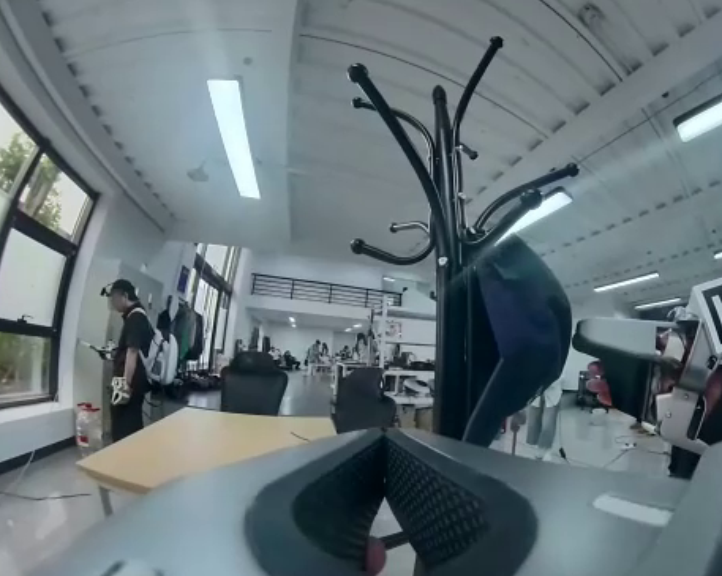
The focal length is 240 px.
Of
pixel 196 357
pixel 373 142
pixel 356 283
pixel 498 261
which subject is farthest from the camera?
pixel 356 283

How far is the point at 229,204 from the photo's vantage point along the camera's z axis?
270.6cm

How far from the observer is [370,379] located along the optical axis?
1151 mm

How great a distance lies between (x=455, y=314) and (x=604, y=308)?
5808 millimetres

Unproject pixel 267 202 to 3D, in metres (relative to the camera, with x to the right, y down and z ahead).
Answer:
(-1.050, -0.970, 2.587)

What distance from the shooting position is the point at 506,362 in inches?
7.71

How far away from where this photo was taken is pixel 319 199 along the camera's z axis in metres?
2.620

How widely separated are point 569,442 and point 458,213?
12.497ft

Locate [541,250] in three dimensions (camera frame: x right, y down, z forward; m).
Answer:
(2.596, -0.617, 2.927)

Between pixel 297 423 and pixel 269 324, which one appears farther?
pixel 269 324

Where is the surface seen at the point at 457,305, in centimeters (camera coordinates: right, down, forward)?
(11.3, 1.9, 26.6)

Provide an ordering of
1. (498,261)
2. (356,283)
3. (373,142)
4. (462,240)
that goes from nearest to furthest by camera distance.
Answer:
(498,261) < (462,240) < (373,142) < (356,283)

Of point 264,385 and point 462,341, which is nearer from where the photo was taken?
point 462,341

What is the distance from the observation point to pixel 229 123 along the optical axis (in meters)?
1.271

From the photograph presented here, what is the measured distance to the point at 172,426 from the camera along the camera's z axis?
90.9 cm

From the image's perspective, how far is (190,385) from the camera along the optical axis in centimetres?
335.5

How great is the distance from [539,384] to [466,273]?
0.150 m

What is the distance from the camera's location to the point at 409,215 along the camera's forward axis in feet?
9.039

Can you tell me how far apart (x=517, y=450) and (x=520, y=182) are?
2.996 meters

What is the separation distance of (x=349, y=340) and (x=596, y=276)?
5092mm

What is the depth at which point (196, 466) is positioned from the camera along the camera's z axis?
0.624 m

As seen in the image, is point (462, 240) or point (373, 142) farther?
point (373, 142)

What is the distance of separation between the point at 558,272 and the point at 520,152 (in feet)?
9.853
